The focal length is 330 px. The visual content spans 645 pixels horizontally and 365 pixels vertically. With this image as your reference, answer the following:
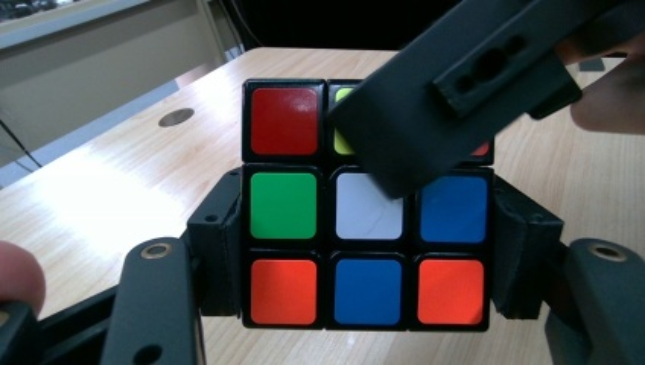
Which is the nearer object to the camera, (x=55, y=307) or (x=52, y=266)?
(x=55, y=307)

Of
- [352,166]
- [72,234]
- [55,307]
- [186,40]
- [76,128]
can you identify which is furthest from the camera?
[186,40]

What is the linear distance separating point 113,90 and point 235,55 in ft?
2.180

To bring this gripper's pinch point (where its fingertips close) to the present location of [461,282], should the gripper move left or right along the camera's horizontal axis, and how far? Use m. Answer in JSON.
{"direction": "right", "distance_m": 0.023}

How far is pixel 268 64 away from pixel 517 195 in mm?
511

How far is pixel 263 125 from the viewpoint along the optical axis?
8.0 centimetres

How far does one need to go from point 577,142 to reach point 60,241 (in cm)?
43.6

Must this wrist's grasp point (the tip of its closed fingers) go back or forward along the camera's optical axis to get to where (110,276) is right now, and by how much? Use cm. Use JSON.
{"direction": "forward", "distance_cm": 12.8}

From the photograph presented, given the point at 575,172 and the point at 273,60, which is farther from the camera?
the point at 273,60

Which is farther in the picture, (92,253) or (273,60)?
(273,60)

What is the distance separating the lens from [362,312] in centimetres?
8.0

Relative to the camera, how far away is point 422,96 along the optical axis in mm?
70

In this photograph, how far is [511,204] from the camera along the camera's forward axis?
0.254 ft

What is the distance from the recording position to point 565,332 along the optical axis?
2.47 inches

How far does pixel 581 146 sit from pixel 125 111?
1690mm

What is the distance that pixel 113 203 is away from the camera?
31.2 cm

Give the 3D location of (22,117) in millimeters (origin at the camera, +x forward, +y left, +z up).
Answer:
(1214, 1112, 240)

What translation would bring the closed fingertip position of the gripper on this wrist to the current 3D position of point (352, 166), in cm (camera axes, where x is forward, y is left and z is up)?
(-3.2, 0.3, 0.6)

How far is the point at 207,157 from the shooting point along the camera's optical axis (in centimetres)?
34.4

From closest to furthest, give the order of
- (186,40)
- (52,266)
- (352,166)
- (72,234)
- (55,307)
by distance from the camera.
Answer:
(352,166) → (55,307) → (52,266) → (72,234) → (186,40)

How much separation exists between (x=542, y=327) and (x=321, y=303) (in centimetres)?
13.9

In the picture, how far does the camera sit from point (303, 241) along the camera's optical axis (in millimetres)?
81

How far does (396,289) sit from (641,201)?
8.71 inches

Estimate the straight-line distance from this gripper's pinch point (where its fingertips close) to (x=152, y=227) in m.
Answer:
0.224

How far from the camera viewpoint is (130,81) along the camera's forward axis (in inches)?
58.39

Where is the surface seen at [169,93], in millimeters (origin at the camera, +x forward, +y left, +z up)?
(1647, 764, 447)

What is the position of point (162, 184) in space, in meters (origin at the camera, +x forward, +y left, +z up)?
(0.321, 0.156, -0.002)
